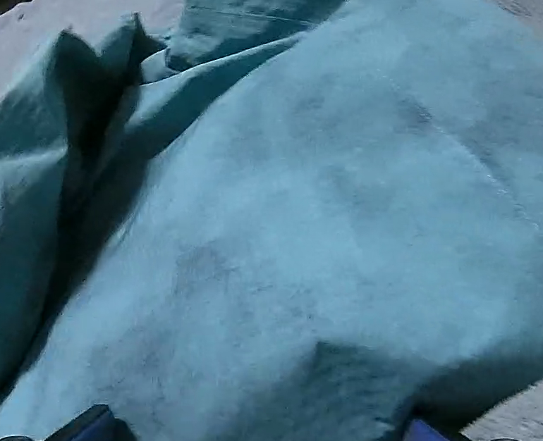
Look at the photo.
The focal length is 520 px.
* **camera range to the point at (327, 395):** 131 mm
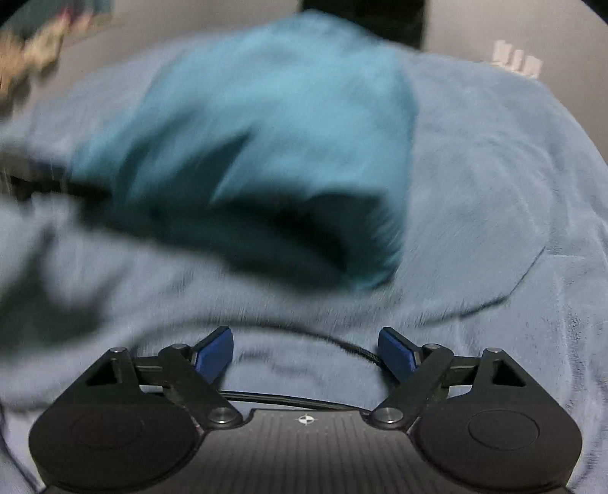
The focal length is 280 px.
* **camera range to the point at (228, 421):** 55 mm
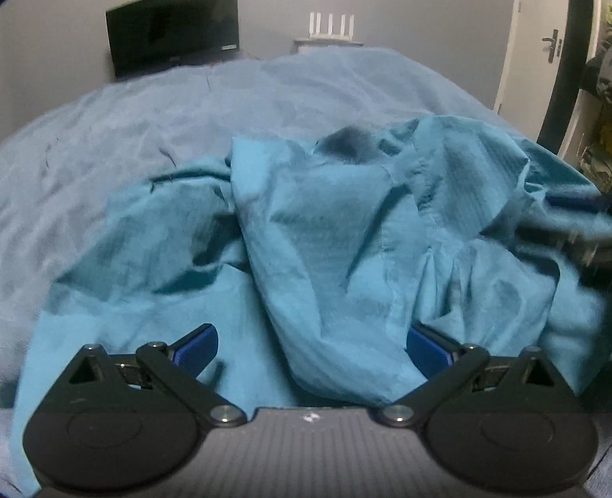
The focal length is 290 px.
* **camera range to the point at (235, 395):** 174 mm
